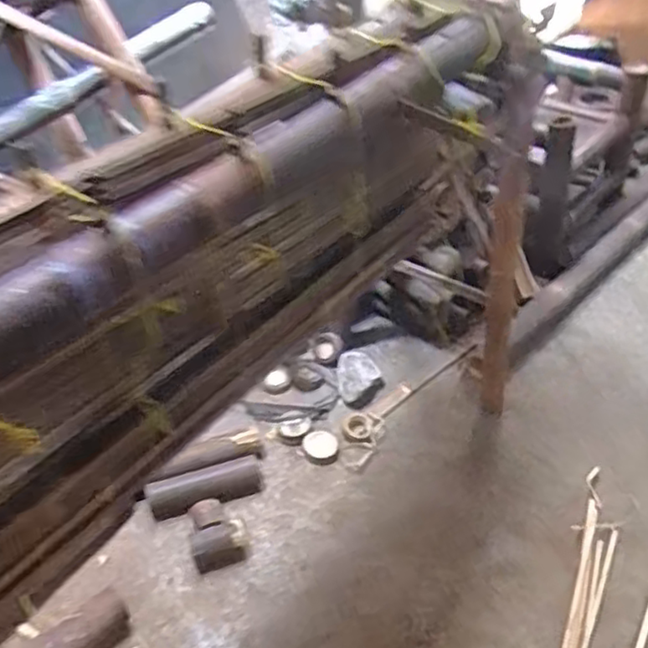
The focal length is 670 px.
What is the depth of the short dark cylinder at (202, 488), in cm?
150.6
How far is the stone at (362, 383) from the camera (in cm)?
175.1
